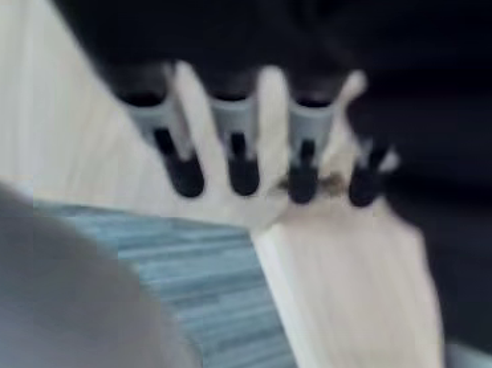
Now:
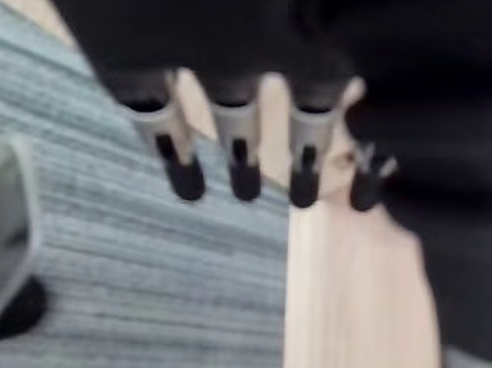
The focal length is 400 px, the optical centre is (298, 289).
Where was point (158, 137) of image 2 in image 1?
on the gripper
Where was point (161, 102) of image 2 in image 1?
on the gripper
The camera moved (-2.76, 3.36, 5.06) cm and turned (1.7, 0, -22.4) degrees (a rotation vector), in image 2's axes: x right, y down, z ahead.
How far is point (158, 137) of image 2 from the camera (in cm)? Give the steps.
Same point in image 1: it moves with the camera, so can't triangulate
Depth by eye ≈ 12.7 cm
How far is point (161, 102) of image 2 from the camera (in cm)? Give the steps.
Same point in image 1: it moves with the camera, so can't triangulate
Depth by eye ≈ 10.9 cm
